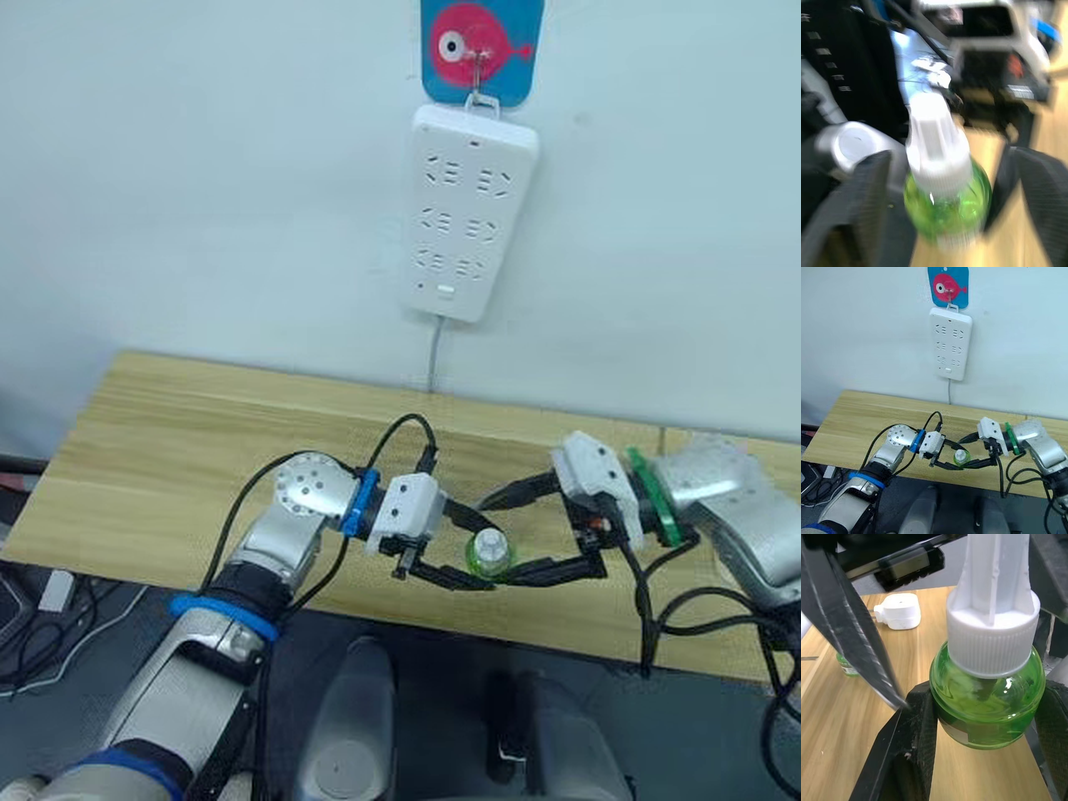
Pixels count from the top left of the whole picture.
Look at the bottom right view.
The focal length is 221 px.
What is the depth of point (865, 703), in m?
0.24
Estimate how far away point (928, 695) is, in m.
0.08
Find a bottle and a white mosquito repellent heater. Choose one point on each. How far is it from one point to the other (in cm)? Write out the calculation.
Bottle: pixel (986, 695), depth ≈ 6.7 cm
White mosquito repellent heater: pixel (898, 611), depth ≈ 35.8 cm
Difference in the image plane ≈ 15.3 cm
Depth difference = 35.8 - 6.7 = 29.1 cm
Total distance = √(difference in the image plane² + depth difference²) = √(15.3² + 29.1²) = 32.9 cm
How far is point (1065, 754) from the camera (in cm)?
6.4
